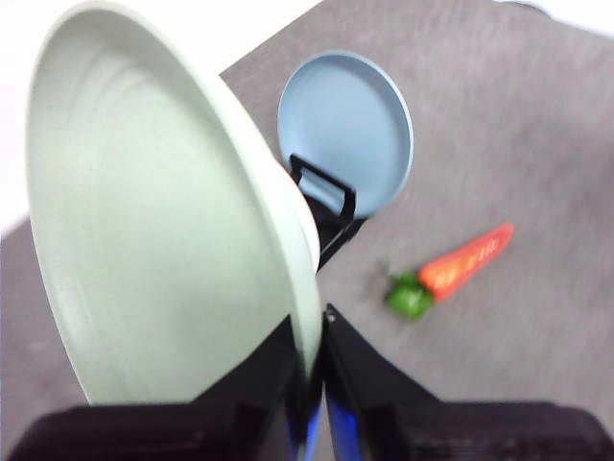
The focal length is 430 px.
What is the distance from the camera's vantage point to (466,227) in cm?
55.9

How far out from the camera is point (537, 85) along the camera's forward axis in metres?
0.683

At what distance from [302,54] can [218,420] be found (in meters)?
0.812

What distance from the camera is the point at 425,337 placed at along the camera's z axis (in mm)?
486

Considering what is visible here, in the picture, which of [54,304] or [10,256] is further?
[10,256]

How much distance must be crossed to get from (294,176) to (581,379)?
39.8cm

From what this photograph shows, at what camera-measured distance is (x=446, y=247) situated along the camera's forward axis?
547 mm

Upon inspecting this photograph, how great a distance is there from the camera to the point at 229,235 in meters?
0.146

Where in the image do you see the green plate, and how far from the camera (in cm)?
[164, 231], 16.8 cm

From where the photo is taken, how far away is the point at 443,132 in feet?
2.138

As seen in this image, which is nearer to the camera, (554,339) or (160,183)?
(160,183)

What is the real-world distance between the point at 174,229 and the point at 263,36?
75.4 centimetres

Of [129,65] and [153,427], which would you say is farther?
[129,65]

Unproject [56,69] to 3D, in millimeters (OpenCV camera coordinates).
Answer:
(-97, -61, 164)

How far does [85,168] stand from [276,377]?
14.5cm

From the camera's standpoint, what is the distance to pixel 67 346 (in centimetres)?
21.5

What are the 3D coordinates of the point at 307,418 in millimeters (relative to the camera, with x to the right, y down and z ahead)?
(-2, 46, 108)

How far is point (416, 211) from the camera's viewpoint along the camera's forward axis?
58.1 centimetres
